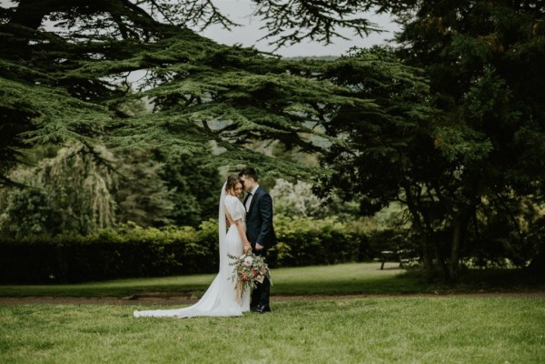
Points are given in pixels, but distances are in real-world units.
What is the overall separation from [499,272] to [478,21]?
27.3 ft

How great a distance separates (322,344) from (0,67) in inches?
335

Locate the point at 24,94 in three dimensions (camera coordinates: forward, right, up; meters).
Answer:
(9.91, -4.21, 1.49)

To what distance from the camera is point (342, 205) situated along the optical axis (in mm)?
41312

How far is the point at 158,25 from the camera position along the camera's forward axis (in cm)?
1445

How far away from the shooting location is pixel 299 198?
131 ft

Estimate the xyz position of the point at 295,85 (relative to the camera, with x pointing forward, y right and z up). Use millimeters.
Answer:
(11125, 441, 1842)

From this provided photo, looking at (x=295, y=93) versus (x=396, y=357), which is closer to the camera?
(x=396, y=357)

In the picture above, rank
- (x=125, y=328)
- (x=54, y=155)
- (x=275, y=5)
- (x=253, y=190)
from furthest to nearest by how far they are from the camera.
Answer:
(x=54, y=155) → (x=275, y=5) → (x=253, y=190) → (x=125, y=328)

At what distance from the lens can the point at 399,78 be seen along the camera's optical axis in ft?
40.0

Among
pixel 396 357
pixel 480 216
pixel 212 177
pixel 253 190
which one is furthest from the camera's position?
pixel 212 177

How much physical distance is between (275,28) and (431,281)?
27.2 feet

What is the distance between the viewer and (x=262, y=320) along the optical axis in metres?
8.11

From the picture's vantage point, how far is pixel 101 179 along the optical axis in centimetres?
2800

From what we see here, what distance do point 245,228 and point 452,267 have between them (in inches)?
342

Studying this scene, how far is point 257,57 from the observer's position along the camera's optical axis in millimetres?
12641

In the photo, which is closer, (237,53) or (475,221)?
(237,53)

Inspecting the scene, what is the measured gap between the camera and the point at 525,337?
705cm

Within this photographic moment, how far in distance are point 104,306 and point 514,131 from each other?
32.6 ft

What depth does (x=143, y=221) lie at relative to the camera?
37719 mm

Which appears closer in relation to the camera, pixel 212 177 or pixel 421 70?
pixel 421 70

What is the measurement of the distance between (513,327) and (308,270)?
63.1 feet

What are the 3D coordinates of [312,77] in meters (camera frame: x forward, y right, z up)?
(13.12, 0.91, 2.33)
